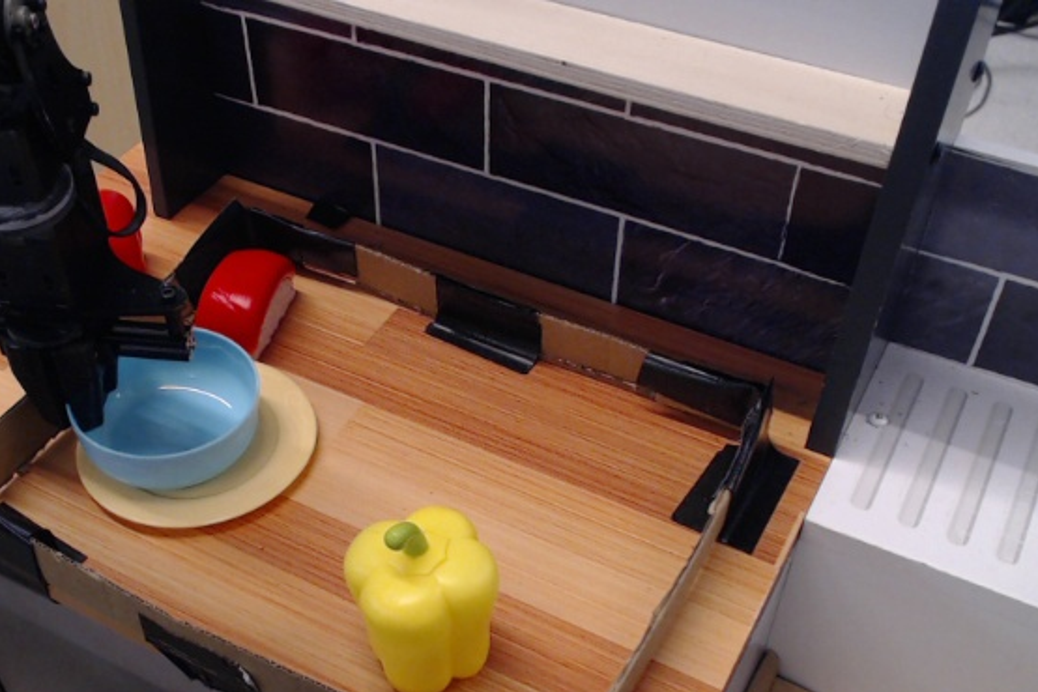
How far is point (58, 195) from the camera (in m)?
0.374
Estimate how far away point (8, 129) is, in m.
0.344
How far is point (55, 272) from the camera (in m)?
0.389
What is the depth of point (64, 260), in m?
0.387
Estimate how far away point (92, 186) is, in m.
0.408
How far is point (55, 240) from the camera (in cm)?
37.9
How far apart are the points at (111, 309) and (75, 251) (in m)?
0.023
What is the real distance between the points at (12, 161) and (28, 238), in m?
0.026
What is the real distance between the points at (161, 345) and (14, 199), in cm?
7.8
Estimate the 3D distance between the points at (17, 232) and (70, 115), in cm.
4.1
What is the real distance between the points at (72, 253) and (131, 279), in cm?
2.7
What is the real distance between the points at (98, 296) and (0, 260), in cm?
3.6
